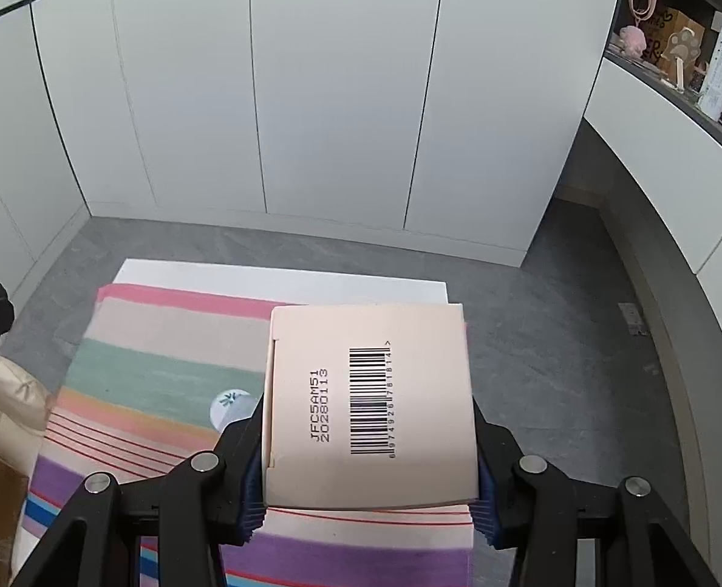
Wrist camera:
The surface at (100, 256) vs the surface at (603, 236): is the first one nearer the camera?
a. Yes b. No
a. Yes
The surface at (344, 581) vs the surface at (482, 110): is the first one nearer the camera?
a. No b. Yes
b. Yes
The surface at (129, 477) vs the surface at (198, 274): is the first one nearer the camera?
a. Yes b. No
a. Yes
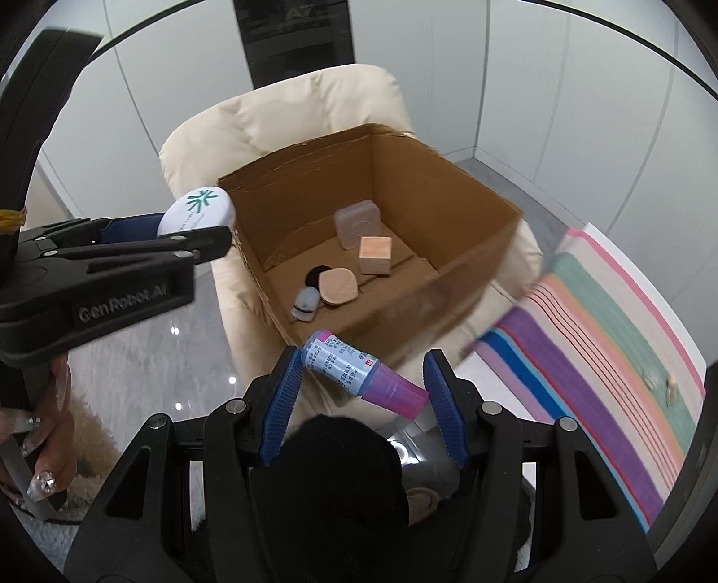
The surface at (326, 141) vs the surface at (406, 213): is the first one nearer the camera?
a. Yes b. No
a. Yes
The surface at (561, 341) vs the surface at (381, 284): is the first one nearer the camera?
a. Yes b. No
a. Yes
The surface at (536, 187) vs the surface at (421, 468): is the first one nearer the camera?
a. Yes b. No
b. No
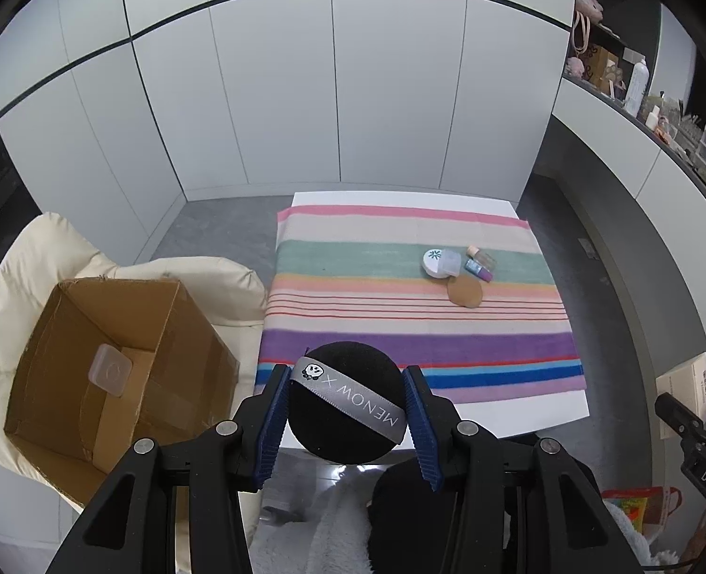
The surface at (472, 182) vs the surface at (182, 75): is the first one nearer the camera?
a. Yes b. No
b. No
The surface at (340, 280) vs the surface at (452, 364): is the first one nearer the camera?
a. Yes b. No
b. No
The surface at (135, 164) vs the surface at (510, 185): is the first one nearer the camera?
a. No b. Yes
b. Yes
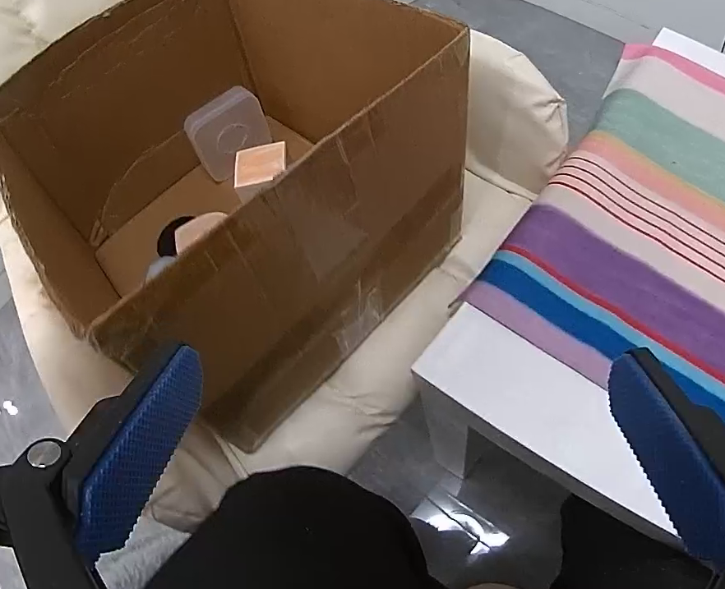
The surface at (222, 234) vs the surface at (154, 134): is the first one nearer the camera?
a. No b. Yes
b. Yes
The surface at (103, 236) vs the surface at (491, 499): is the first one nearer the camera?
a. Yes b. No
a. Yes
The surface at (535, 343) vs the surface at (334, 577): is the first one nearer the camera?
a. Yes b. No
b. No
